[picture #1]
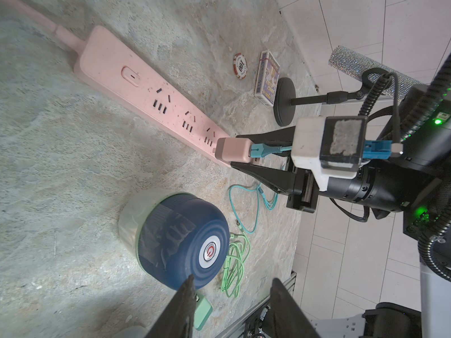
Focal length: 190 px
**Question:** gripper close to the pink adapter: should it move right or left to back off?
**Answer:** Right

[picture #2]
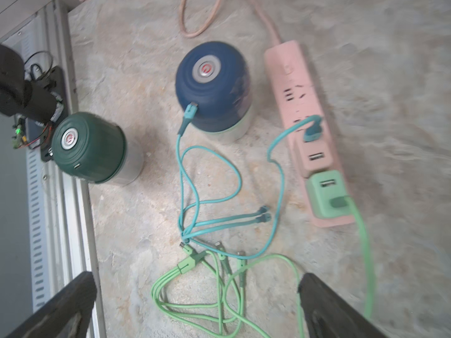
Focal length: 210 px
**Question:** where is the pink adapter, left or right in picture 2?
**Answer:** Right

